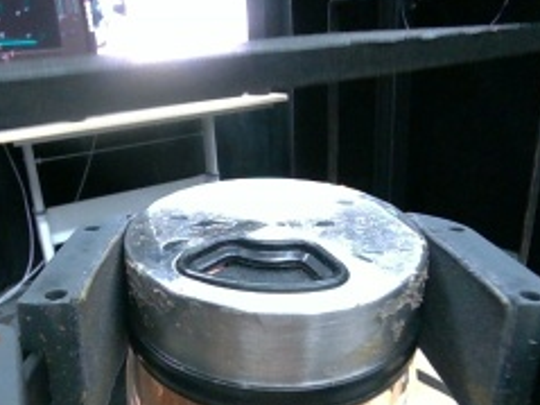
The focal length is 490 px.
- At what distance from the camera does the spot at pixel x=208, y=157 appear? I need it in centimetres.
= 178.9
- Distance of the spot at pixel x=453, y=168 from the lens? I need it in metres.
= 1.425
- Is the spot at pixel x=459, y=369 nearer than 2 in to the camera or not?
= No
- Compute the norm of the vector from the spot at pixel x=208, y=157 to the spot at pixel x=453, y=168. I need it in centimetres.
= 81.8
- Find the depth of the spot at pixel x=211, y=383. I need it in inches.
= 3.0
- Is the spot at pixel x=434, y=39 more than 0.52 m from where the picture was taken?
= No
